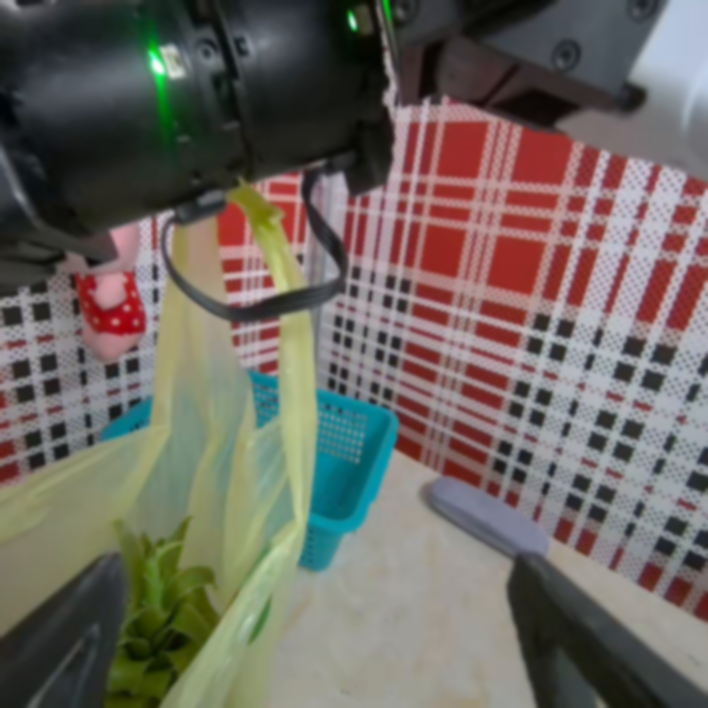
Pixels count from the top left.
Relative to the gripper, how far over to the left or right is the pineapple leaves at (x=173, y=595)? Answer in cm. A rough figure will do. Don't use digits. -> Left eight centimetres.
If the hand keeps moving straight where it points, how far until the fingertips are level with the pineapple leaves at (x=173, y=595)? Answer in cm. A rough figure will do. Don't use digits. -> Eight centimetres.
